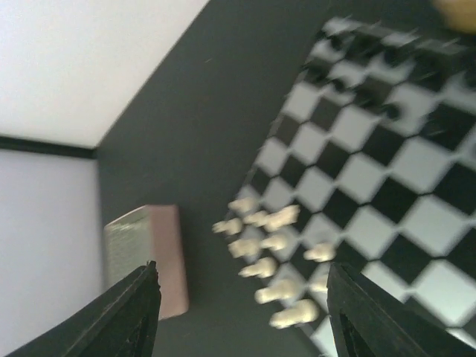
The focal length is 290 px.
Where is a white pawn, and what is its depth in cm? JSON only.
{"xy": [263, 268], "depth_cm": 30.1}
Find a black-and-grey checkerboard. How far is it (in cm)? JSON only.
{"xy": [382, 187], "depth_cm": 23.1}
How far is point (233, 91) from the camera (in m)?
0.40
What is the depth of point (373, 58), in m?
0.24
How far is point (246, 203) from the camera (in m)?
0.34
